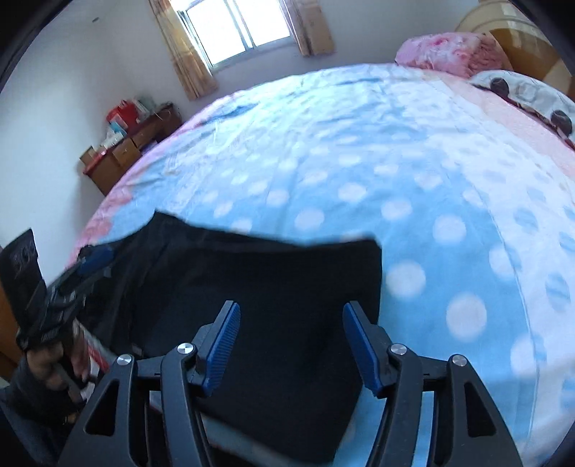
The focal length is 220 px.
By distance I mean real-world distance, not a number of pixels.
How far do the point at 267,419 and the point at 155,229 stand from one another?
0.965 ft

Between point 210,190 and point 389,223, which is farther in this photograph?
point 210,190

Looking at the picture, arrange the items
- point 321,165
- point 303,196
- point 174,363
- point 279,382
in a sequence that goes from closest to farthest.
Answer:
point 174,363, point 279,382, point 303,196, point 321,165

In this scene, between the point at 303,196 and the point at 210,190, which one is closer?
the point at 303,196

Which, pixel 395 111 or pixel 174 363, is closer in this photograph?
pixel 174 363

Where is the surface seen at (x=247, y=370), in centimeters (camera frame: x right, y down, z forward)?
(-3.0, 8.9, 13.9)

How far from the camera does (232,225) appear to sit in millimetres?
260

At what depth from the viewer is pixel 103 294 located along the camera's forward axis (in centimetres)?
26.8

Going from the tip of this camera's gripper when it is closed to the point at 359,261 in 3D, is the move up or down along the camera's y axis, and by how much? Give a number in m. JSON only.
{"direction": "up", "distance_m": 0.026}

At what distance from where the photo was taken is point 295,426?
0.104 metres

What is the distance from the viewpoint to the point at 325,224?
0.211 meters

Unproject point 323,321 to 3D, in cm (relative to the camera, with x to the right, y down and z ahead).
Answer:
(2.3, 5.0, 14.1)

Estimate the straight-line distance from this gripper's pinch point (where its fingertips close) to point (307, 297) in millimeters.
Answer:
30

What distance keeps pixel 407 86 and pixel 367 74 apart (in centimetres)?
31.7

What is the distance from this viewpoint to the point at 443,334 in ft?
0.347

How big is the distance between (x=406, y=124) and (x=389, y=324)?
348 millimetres

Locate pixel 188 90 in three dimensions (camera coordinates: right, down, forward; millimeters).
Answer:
(-1109, -1709, 1771)

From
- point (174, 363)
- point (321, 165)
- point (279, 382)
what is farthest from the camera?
point (321, 165)

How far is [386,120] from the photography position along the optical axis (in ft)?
1.076

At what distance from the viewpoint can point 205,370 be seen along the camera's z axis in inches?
2.57

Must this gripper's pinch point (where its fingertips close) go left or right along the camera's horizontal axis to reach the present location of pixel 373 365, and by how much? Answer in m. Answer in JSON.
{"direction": "right", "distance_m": 0.029}

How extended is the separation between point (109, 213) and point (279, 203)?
58.8 cm

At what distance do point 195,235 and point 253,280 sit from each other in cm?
11.3

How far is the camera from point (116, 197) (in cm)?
54.3

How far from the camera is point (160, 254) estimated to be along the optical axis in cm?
25.4

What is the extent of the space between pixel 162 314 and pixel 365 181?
0.270 meters

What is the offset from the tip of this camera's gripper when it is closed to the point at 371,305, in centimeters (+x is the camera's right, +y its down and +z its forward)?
(5.3, 0.2, 0.6)
